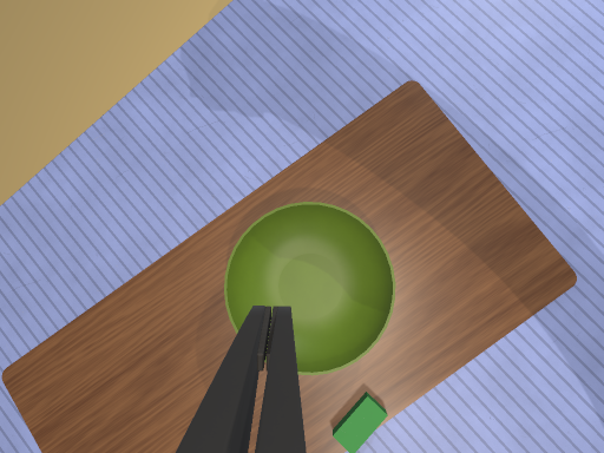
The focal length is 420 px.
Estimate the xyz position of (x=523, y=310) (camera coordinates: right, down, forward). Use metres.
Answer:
(0.251, 0.096, 0.471)

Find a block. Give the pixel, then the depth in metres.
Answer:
(359, 422), 0.450 metres

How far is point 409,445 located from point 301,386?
0.136m

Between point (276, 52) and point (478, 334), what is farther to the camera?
point (276, 52)

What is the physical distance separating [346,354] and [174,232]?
0.253 metres

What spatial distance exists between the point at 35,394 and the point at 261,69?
487mm

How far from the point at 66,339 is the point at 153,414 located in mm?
142

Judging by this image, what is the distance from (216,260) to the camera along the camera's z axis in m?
0.505

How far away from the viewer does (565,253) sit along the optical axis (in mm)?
476

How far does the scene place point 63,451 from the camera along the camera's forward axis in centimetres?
49.0

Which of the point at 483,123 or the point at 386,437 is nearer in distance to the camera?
the point at 386,437

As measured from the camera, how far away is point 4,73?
51.55 inches

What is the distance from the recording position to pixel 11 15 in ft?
4.377

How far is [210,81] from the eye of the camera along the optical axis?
1.759 feet

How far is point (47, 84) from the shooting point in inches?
50.90

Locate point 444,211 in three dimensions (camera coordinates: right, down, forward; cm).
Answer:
(16.8, -1.7, 49.2)

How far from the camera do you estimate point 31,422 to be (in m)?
0.497

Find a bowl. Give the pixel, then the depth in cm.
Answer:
[315, 281], 48.9 cm
